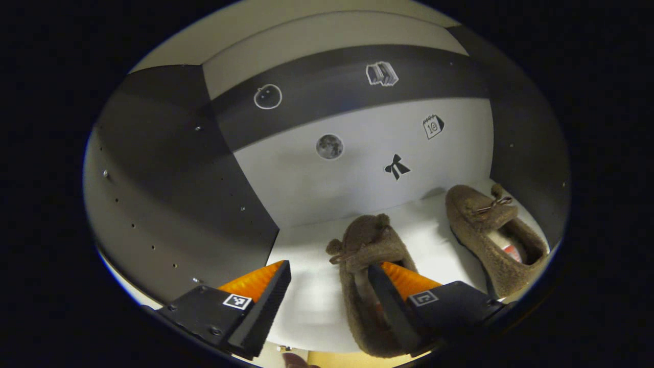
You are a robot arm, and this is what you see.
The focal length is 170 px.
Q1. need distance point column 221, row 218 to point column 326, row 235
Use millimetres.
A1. Roughly 181 mm.

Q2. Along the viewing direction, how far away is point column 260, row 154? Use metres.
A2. Roughly 0.244 m.

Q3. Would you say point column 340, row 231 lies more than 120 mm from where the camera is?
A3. Yes.

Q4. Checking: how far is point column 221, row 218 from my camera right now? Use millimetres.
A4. Roughly 190 mm.

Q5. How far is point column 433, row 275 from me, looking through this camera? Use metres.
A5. Roughly 0.146 m.

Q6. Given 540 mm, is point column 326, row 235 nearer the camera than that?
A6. Yes.

